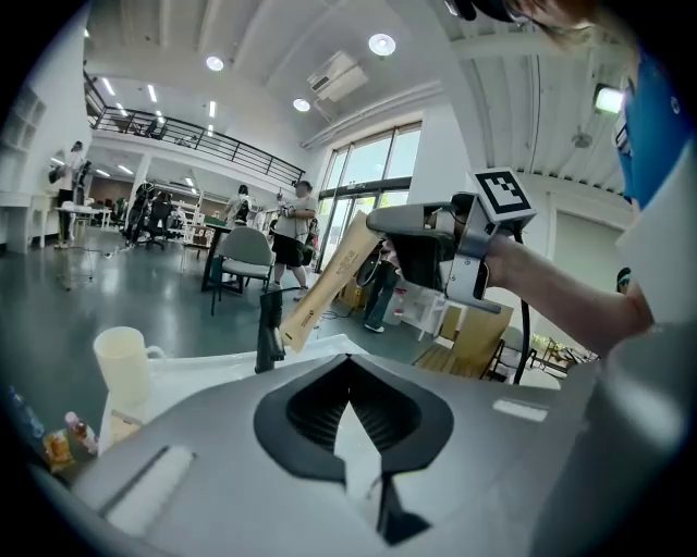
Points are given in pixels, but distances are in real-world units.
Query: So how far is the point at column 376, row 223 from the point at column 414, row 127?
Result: 496.0 centimetres
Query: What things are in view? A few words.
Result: Mug, paper packet, grippers, chairs, tables, people, bottles, railing, windows.
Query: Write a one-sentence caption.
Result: A gripper holds a tan paper packet near a white table in a large, busy workspace.
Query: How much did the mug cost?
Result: I can't tell the mug's price from the photo.
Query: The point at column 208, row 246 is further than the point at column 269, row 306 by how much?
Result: 162.6 centimetres
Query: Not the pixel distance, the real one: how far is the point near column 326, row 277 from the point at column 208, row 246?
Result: 259.8 centimetres
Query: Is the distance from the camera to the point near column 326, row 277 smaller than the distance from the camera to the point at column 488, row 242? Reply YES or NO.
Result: NO
